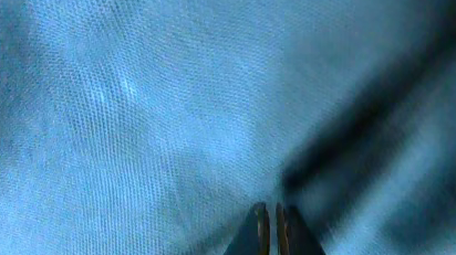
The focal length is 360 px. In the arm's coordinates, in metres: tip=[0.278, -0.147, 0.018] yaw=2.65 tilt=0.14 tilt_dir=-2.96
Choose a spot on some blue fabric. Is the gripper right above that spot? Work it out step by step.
Blue fabric: pixel (91, 192)
Spot straight below the gripper: (272, 163)
Error right in the image ≈ -0.059 m
Error up in the image ≈ -0.008 m
Image right, in the arm's axes = (cos(yaw), sin(yaw)) = (cos(2.65), sin(2.65)) = (-0.882, 0.472)
Image up, in the arm's axes = (-sin(yaw), cos(yaw)) = (-0.472, -0.882)
Move = error right * image right + error up * image up = -0.059 * (-0.882, 0.472) + (-0.008) * (-0.472, -0.882) = (0.056, -0.021) m
Goal = tip + move = (0.278, -0.147) + (0.056, -0.021) = (0.334, -0.168) m
Length of the move = sqrt(0.056^2 + (-0.021)^2) = 0.060 m
Lined up (within 0.02 m)? 0.060 >= 0.02, so no
